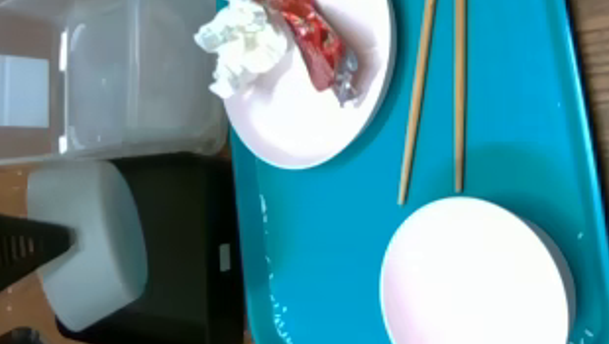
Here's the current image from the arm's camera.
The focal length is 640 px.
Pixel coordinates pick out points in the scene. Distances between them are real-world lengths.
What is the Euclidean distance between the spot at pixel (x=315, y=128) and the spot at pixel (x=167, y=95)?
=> 5.1 in
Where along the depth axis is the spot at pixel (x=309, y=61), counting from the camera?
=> 18.6 in
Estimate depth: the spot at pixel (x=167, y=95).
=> 20.9 in
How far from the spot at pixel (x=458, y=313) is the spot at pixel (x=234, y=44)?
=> 10.5 in
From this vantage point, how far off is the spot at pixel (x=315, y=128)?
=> 19.6 in
